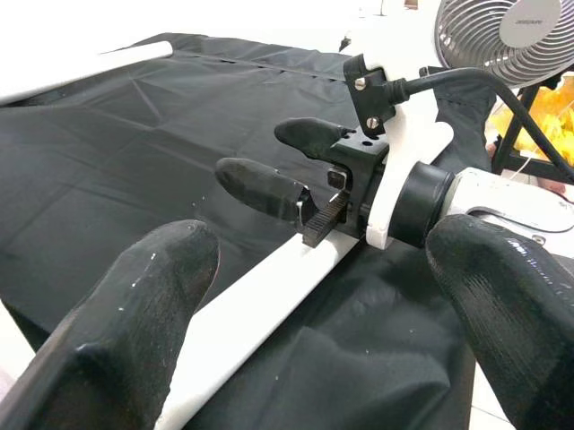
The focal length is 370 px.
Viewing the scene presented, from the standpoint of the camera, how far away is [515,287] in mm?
68

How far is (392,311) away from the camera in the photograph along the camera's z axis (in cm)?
23.1

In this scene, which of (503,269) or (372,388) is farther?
(372,388)

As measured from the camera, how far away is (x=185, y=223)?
95 millimetres

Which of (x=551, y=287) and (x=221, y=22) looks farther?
(x=221, y=22)

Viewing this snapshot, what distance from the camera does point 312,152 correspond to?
9.67 inches

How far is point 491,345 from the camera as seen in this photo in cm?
7.5

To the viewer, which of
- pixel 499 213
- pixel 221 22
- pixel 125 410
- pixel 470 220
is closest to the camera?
pixel 125 410

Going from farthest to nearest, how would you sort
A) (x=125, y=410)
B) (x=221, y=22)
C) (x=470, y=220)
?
(x=221, y=22), (x=470, y=220), (x=125, y=410)

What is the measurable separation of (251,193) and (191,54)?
663 millimetres

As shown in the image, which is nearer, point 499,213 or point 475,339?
point 475,339

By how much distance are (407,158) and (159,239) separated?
0.153 metres

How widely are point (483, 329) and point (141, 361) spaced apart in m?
0.068

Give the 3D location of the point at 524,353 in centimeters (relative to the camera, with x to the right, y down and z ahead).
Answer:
(4.3, 2.5, 6.6)

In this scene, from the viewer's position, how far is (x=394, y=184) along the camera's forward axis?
19.7cm

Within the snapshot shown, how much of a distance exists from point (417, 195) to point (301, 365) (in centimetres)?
11.4

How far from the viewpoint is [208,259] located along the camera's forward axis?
0.095 m

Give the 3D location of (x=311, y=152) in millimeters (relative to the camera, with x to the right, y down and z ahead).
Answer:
(14, -41, 247)

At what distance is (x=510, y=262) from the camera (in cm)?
7.1

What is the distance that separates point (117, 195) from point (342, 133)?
0.707 ft

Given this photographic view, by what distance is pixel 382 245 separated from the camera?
0.696ft

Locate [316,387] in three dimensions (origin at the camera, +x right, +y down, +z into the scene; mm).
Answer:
(14, 94, 197)
